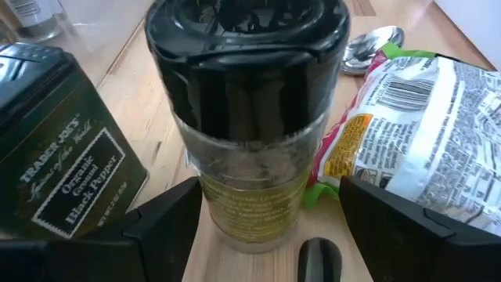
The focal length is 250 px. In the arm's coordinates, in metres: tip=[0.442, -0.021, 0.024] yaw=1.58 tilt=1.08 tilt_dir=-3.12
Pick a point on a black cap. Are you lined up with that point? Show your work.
Black cap: at (250, 117)
Going straight down, the gripper lands at: (275, 187)
Offset right in the image: about -0.008 m
Offset up in the image: about -0.019 m, after correcting for the viewing angle (in raw pixels, the point is above the landing spot)
Image right, in the arm's axes = (cos(yaw), sin(yaw)) = (cos(1.58), sin(1.58)) = (-0.009, 1.000)
Image up, in the arm's axes = (-sin(yaw), cos(yaw)) = (-1.000, -0.009)
Move = offset right * image right + offset up * image up = -0.008 * (-0.009, 1.000) + (-0.019) * (-1.000, -0.009) = (0.019, -0.008) m
Target = tip + move = (0.442, -0.021) + (0.019, -0.008) = (0.461, -0.029) m
Length of the move = sqrt(0.019^2 + (-0.008)^2) = 0.021 m
Lined up (within 0.02 m)? 0.021 >= 0.02, so no
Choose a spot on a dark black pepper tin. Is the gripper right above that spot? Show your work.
Dark black pepper tin: at (63, 149)
Going straight down, the gripper lands at: (275, 187)
Offset right in the image: about -0.077 m
Offset up in the image: about 0.000 m
Image right, in the arm's axes = (cos(yaw), sin(yaw)) = (cos(1.58), sin(1.58)) = (-0.009, 1.000)
Image up, in the arm's axes = (-sin(yaw), cos(yaw)) = (-1.000, -0.009)
Move = offset right * image right + offset up * image up = -0.077 * (-0.009, 1.000) + 0.000 * (-1.000, -0.009) = (0.001, -0.077) m
Target = tip + move = (0.442, -0.021) + (0.001, -0.077) = (0.443, -0.098) m
Length of the move = sqrt(0.001^2 + (-0.077)^2) = 0.077 m
Lined up (within 0.02 m)? 0.077 >= 0.02, so no
